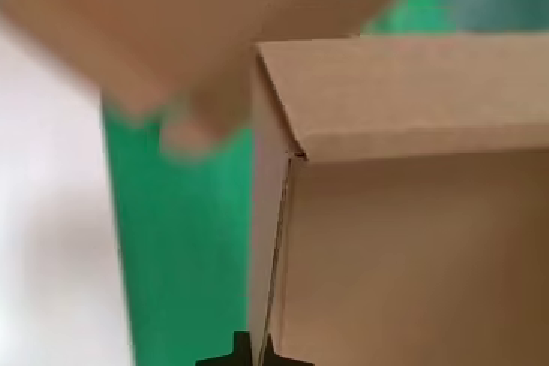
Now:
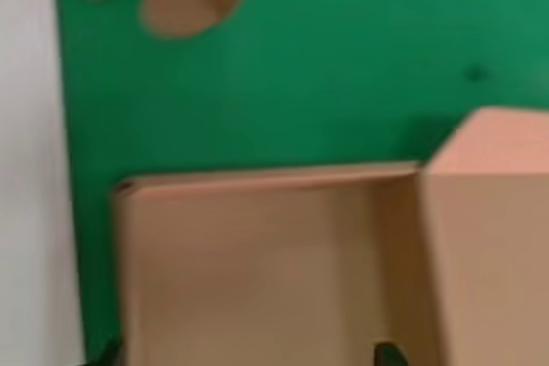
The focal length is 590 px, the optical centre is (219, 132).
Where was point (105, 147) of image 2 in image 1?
[146, 243]
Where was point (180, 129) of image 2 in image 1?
[196, 233]
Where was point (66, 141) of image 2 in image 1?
[118, 237]
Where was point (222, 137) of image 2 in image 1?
[224, 240]
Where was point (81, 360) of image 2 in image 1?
out of view
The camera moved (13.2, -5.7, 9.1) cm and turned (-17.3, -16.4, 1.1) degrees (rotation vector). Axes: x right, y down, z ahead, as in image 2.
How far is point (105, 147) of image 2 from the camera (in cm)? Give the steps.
Same point in image 1: (146, 243)
Lens distortion: small
Without the rotation = (146, 243) rotated by (17.3, 16.4, -1.1) degrees = (318, 62)
Disparity in x = 318 − 105 = 213 px
Pixels from centre = 318 − 219 = 99 px
Depth = (focal length × move right − pixels from centre × move ahead) ÷ disparity = (590 × 13.2 − 99 × 9.1) ÷ 213 = (7788 − 900.9) ÷ 213 = 6887.1 ÷ 213 = 32.3 cm
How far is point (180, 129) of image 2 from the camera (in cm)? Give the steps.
Same point in image 1: (196, 233)
Lens distortion: small
Without the rotation = (196, 233) rotated by (17.3, 16.4, -1.1) degrees = (369, 51)
Disparity in x = 369 − 180 = 189 px
Pixels from centre = 369 − 219 = 150 px
Depth = (focal length × move right − pixels from centre × move ahead) ÷ disparity = (590 × 13.2 − 150 × 9.1) ÷ 189 = (7788 − 1365) ÷ 189 = 6423 ÷ 189 = 34.0 cm
